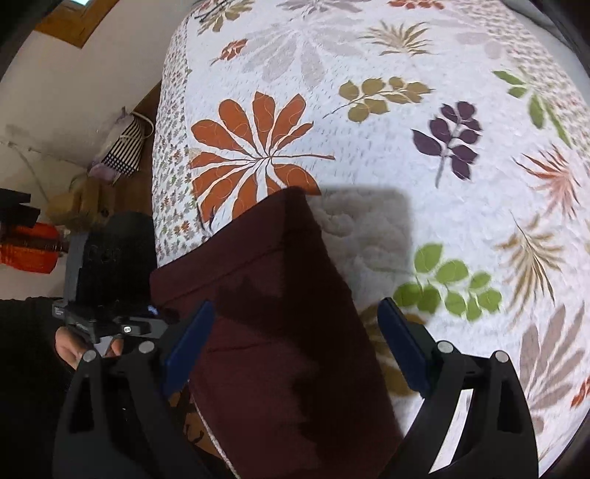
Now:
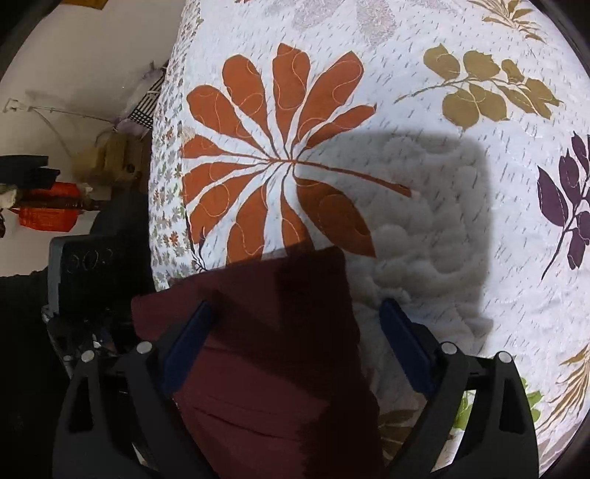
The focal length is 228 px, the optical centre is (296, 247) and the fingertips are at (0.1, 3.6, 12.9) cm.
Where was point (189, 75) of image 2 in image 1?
[190, 113]
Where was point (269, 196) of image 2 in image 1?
[258, 177]
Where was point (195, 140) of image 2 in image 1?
[201, 155]
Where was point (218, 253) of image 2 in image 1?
[225, 220]
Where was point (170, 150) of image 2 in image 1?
[179, 166]
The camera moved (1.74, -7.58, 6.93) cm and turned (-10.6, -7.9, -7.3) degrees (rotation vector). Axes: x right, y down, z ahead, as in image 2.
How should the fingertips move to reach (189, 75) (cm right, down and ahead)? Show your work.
In image 1: (190, 113)
Lens distortion: too large to triangulate
Depth: about 15.2 cm
Right of the camera: about -10.2 cm
Down from the camera: about -16.3 cm
Offset = (right, down, depth) - fingertips = (-10.2, -16.3, 15.2) - (0.1, 3.6, 12.9) = (-10.3, -19.9, 2.3) cm
Between the fingers? no
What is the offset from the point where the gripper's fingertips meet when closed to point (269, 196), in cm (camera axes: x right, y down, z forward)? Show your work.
In image 1: (258, 177)
Lens distortion: small
Corrected for the turn = (258, 177) rotated by (10.6, 7.9, 7.3) degrees = (301, 126)
Parallax in y = 126 - 196 = -70 px
Pixels from centre = 126 - 247 = -121 px
Depth = (focal length * move down - pixels from centre * move ahead) / parallax = (228 * (-7.58) - (-121) * 6.93) / (-70) = (-1728.24 - (-838.53)) / (-70) = -889.71 / (-70) = 12.7 cm
Right of the camera = (x - centre x) * depth / focal length = (269 - 296) * 12.7 / 228 = -1.5 cm
Down from the camera = (y - centre y) * depth / focal length = (196 - 247) * 12.7 / 228 = -2.8 cm
Offset = (right, down, depth) - fingertips = (-1.5, -2.8, 12.7) - (0.1, 3.6, 12.9) = (-1.6, -6.4, -0.2) cm
Between the fingers? no
